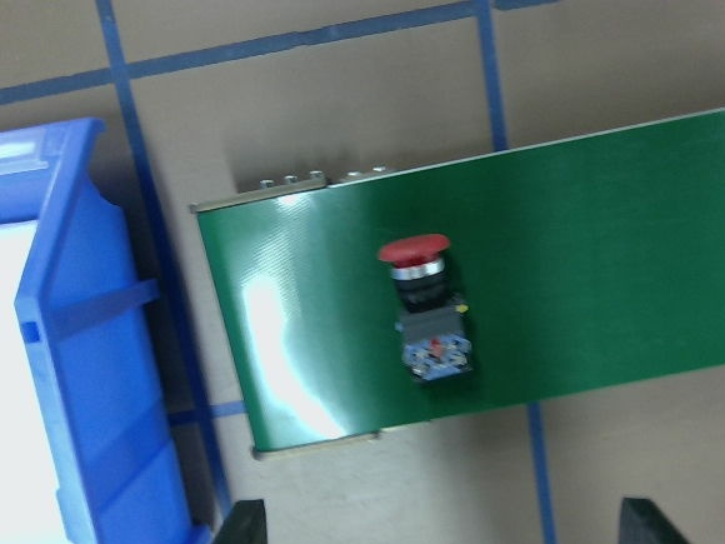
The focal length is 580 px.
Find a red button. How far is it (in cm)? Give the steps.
Location: (415, 250)
Edge pixels: (379, 258), (449, 244)
Span in the image = √((449 - 379)² + (258 - 244)²) = 71 px
Real span ≈ 4.0 cm
Depth = focal length × real span / span in the image = 580 × 4.0 / 71 = 32.7 cm
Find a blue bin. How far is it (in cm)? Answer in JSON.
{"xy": [81, 297], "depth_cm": 31.2}
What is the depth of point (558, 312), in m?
0.342
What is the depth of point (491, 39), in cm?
37.5
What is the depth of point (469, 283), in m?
0.338
